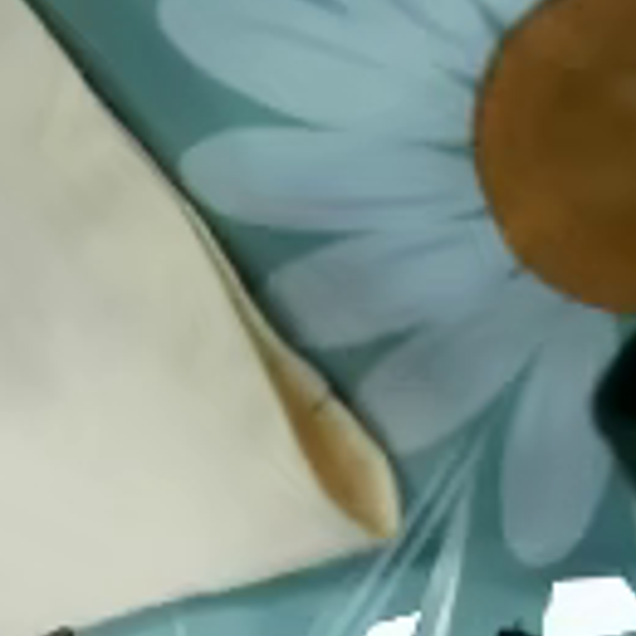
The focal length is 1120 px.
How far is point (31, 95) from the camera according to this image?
17.1 centimetres

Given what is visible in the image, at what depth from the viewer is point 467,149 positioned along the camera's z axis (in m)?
0.146

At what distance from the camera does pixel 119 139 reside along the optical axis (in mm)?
169

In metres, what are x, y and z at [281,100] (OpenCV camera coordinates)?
(-0.005, -0.029, 0.156)

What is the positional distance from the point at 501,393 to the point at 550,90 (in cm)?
4.6

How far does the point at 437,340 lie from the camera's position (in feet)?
0.533

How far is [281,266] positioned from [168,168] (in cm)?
2.2

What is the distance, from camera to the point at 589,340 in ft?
0.500

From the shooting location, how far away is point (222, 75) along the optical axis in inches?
6.21

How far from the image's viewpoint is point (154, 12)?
157mm

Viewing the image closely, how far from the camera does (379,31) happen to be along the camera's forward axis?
0.143 meters

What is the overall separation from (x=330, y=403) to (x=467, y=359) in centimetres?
2.6

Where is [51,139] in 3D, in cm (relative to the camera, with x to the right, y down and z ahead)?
(-4.1, -2.7, 17.3)

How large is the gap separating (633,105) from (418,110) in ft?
0.088

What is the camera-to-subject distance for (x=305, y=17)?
147 mm

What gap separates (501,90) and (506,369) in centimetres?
4.0

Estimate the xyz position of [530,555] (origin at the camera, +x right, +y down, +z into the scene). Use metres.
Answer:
(0.034, 0.038, 0.177)

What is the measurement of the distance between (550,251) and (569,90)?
21 millimetres
